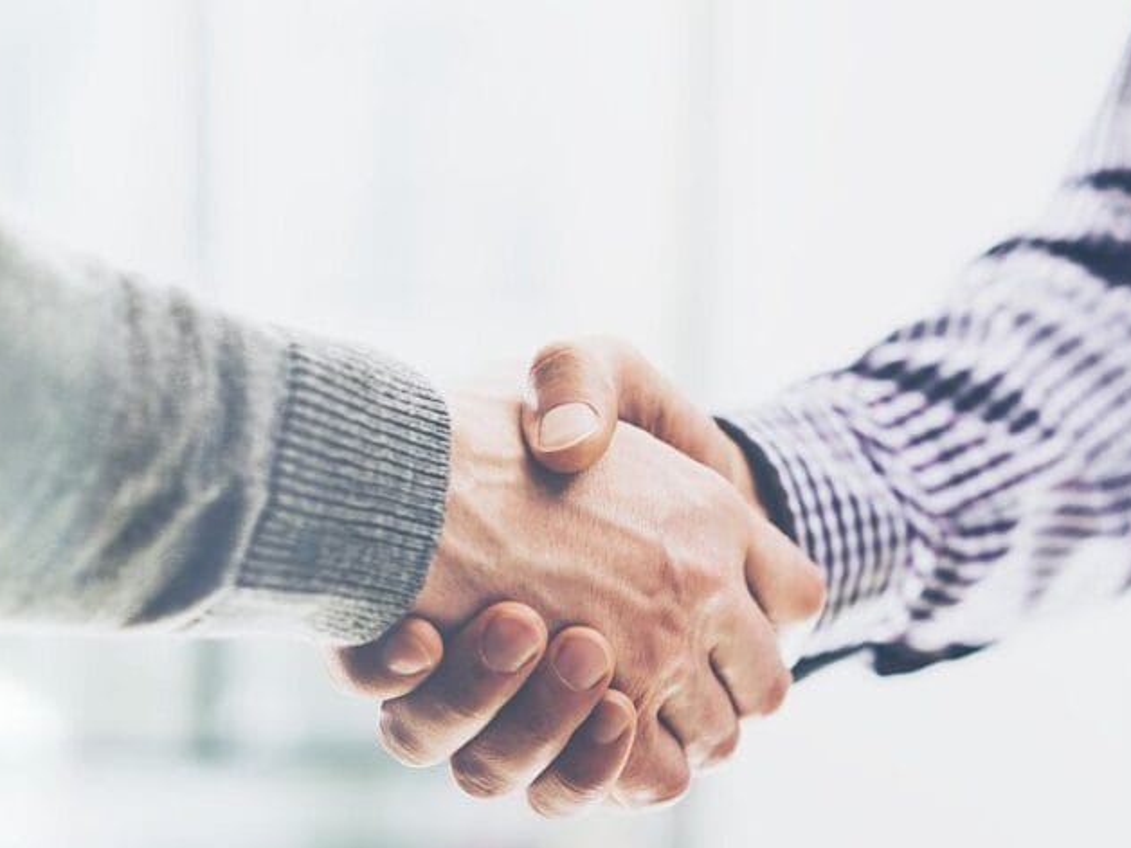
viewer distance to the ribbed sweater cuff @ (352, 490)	59.5 cm
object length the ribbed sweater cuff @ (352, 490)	7.6 cm
